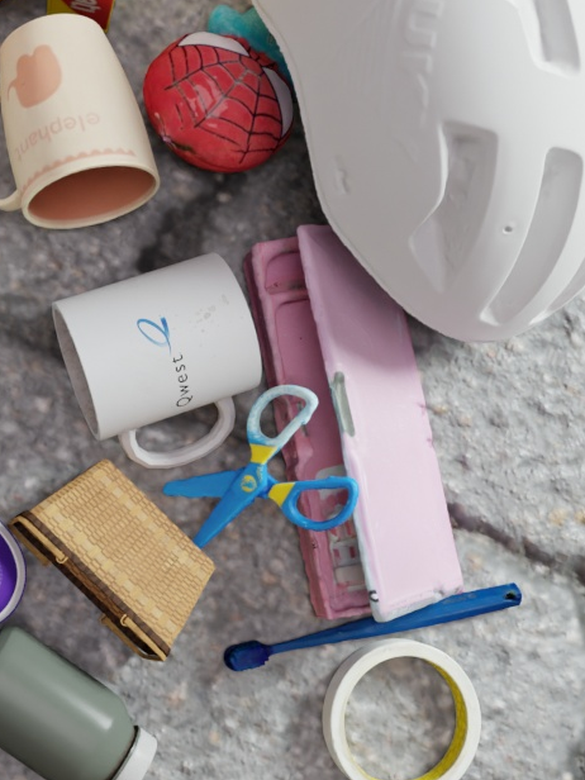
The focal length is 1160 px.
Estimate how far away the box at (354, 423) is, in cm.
68.4
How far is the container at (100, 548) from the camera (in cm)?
66.4
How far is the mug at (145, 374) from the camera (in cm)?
67.4
